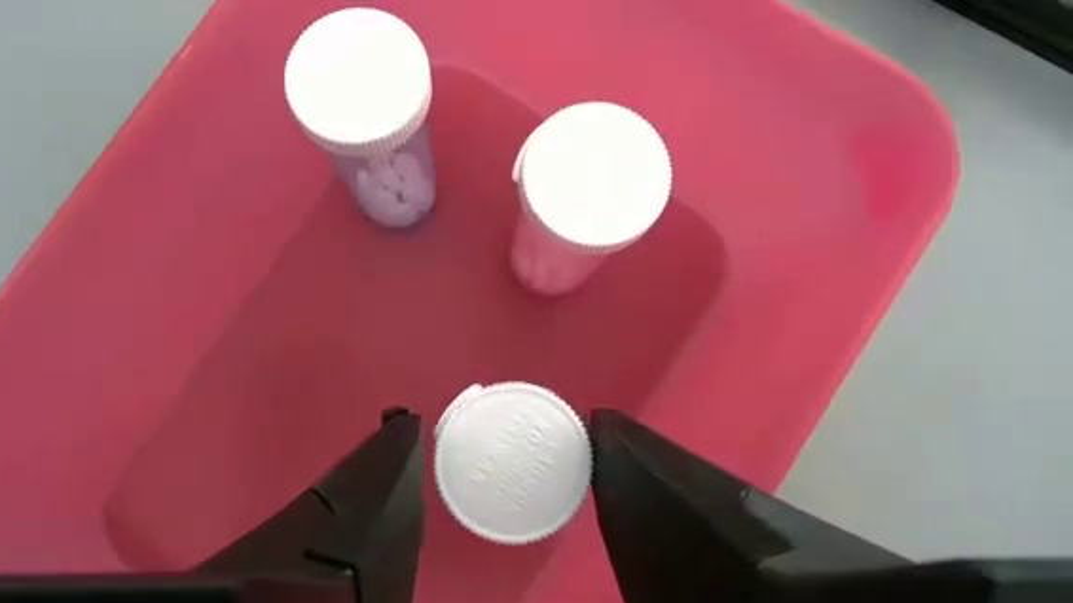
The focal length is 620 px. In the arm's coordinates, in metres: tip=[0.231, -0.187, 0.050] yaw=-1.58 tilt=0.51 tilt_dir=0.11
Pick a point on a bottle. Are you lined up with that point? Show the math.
Bottle: at (510, 465)
Going straight down, the gripper lands at: (524, 448)
Offset right in the image ≈ -0.002 m
Offset up in the image ≈ -0.003 m
Image right, in the arm's axes = (cos(yaw), sin(yaw)) = (cos(-1.58), sin(-1.58)) = (-0.009, -1.000)
Image up, in the arm's axes = (-sin(yaw), cos(yaw)) = (1.000, -0.009)
Move = offset right × image right + offset up × image up = -0.002 × (-0.009, -1.000) + (-0.003) × (1.000, -0.009) = (-0.003, 0.002) m
Target = tip + move = (0.231, -0.187) + (-0.003, 0.002) = (0.228, -0.185) m
Distance to move = √((-0.003)² + 0.002²) = 0.004 m
Lined up (within 0.02 m)? 0.004 < 0.02, so yes
